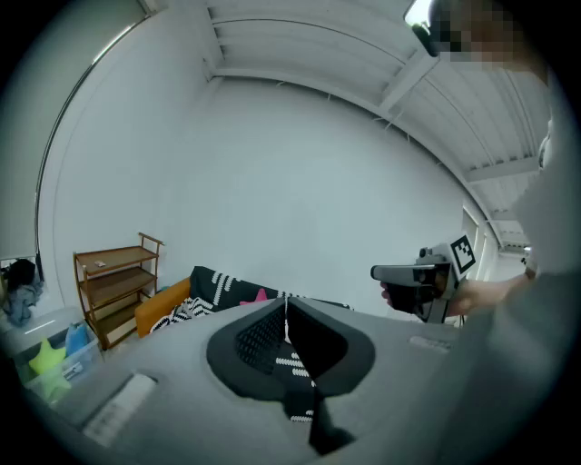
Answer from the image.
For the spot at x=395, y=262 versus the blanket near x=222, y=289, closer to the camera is the blanket near x=222, y=289.
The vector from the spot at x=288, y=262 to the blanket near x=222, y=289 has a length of 0.65 m.
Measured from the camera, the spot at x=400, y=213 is 1.40 m away.
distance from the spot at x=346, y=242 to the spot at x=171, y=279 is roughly 1.85 m
